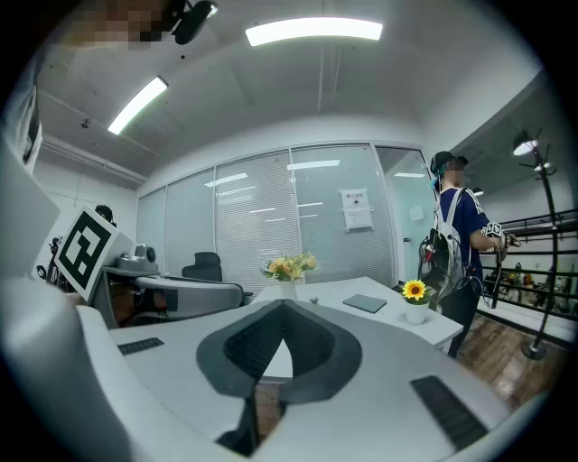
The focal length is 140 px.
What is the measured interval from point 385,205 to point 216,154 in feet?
7.87

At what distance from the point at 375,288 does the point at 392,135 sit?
2.13 metres

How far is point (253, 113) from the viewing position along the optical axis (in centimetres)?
172.2

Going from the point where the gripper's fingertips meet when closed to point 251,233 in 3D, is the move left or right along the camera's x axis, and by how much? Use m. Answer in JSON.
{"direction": "left", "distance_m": 0.399}

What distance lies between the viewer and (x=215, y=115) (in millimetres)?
1817

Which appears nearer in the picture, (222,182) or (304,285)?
(304,285)

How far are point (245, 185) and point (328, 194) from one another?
1.02 m

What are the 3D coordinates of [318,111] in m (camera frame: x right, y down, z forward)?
(0.475, -1.812, 1.599)

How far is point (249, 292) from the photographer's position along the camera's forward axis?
1.43 meters

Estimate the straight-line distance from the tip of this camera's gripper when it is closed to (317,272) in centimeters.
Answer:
142.0

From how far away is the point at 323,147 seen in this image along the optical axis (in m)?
1.54

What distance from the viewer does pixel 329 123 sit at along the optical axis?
1.56 m

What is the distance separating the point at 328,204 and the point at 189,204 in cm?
190.6

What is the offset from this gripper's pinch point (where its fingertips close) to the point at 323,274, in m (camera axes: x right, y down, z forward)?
(0.414, 0.402, 1.315)

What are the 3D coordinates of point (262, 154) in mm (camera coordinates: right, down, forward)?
(-315, -1030, 1629)

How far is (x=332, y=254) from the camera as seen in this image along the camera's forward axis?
1432 millimetres

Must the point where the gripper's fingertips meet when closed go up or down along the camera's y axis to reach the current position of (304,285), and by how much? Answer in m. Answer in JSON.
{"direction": "down", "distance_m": 0.432}

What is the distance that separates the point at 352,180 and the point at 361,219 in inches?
19.27

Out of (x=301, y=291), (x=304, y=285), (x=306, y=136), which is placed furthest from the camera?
(x=306, y=136)

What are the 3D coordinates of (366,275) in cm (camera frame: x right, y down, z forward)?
(89.5, 47.8, 136.5)

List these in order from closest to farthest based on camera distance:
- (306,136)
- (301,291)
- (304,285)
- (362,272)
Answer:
(301,291), (304,285), (362,272), (306,136)

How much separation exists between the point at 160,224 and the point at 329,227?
8.441 ft

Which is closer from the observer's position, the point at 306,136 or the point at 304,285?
the point at 304,285

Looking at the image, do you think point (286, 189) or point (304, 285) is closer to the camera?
point (304, 285)

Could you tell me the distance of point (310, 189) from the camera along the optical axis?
1.52m

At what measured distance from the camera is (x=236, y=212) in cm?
160.7

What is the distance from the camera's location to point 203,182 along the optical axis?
1.72 metres
